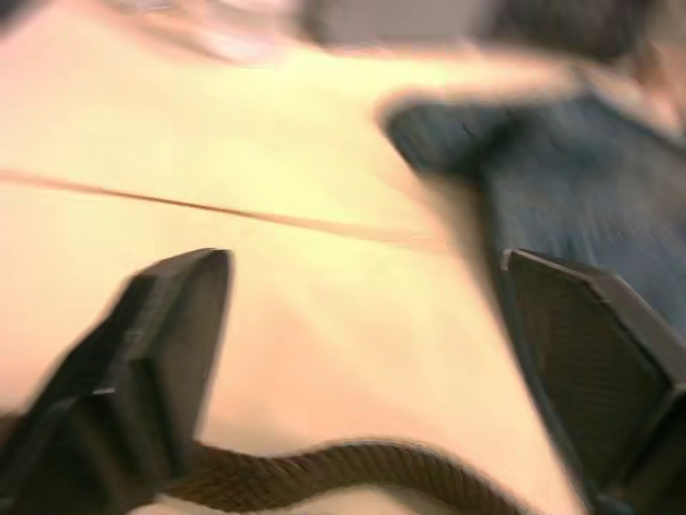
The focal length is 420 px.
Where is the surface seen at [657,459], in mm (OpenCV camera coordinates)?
(45, 29, 58)

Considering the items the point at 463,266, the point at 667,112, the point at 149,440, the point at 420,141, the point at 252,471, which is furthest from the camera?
the point at 667,112

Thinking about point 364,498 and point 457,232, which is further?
point 457,232

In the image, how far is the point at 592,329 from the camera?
0.226 feet

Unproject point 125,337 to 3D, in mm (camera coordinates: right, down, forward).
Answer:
(-31, 12, 60)

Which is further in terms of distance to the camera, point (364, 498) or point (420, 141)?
point (420, 141)

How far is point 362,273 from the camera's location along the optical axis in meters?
0.230

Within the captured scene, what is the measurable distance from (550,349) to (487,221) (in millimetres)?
202

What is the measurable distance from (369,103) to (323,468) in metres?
0.282

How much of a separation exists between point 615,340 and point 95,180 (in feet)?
0.839

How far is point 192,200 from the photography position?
9.48 inches

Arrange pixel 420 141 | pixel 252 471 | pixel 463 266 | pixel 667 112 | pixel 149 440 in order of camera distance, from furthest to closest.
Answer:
pixel 667 112
pixel 420 141
pixel 463 266
pixel 252 471
pixel 149 440

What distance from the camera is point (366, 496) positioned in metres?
0.155

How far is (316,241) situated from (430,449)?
0.397ft

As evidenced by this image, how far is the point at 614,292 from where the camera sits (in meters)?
0.069

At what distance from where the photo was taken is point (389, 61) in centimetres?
40.4

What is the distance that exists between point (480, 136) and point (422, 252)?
0.093 m

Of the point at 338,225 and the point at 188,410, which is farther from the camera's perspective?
the point at 338,225

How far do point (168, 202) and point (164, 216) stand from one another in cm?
1.2

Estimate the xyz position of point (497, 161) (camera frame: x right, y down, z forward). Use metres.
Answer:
(0.102, -0.061, 0.273)

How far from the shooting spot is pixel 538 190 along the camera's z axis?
27.0cm

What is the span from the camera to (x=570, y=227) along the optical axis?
0.263 metres

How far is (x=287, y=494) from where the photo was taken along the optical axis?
0.147 m
